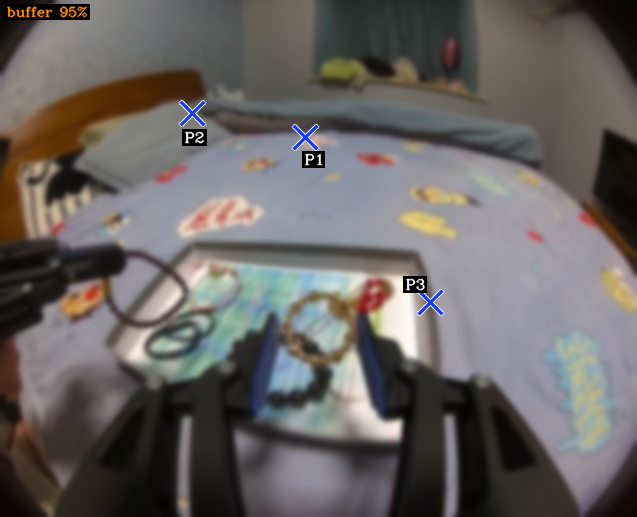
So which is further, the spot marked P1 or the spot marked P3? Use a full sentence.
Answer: Of the spot marked P1 and the spot marked P3, the camera is farther from the spot marked P1.
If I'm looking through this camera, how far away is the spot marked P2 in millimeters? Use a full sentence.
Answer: In camera coordinates, the spot marked P2 has a depth of 976 millimeters.
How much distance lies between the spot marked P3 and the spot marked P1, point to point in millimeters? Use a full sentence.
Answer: Measured point to point, the spot marked P3 and the spot marked P1 are 903 millimeters apart.
